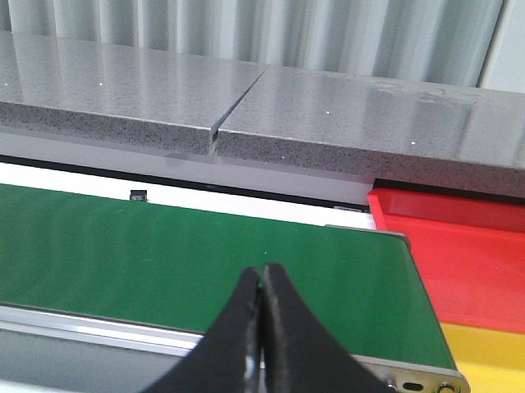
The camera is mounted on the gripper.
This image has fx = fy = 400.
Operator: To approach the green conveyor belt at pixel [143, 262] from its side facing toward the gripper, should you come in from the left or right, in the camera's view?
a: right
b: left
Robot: a
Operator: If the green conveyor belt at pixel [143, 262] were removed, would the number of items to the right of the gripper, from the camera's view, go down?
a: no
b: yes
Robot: a
